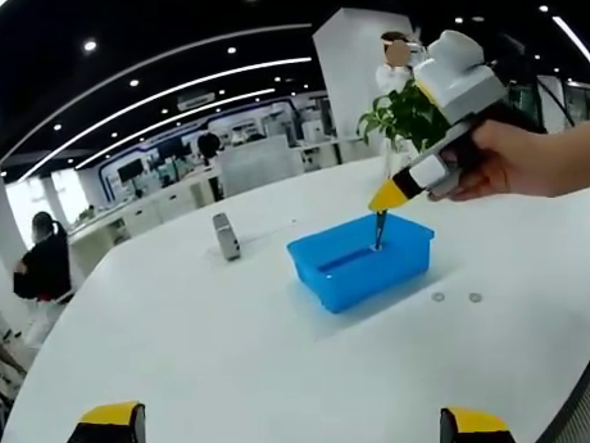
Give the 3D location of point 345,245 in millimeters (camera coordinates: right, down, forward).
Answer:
(77, 36, 405)

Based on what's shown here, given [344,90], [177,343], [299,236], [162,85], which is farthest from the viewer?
[162,85]

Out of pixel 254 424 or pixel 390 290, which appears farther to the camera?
pixel 390 290

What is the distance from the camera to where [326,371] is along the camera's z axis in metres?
0.220

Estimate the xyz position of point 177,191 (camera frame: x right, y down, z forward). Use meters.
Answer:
(-1.120, -0.322, 2.439)

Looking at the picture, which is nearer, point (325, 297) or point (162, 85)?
point (325, 297)

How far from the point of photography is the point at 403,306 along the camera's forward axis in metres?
0.280

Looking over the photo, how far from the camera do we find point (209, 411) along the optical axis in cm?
19.7

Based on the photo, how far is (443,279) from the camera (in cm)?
30.6

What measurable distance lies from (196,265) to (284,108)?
535.9 centimetres

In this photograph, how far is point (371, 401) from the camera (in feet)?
0.586

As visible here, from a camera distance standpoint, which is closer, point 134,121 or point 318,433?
point 318,433

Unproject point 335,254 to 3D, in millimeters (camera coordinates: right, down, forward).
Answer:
(61, 50, 401)

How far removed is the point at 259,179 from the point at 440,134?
50.25 inches

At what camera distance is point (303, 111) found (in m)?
5.054

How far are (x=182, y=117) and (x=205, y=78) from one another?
113.3 cm

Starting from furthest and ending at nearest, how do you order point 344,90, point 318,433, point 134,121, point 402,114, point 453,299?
point 134,121, point 344,90, point 402,114, point 453,299, point 318,433

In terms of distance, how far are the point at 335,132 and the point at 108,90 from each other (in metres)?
3.552

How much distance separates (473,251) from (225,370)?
0.383m

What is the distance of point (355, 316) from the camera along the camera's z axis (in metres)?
0.284

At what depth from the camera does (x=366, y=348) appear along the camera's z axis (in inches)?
9.28

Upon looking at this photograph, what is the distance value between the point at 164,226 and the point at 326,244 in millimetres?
839

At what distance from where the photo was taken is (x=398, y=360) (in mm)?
212
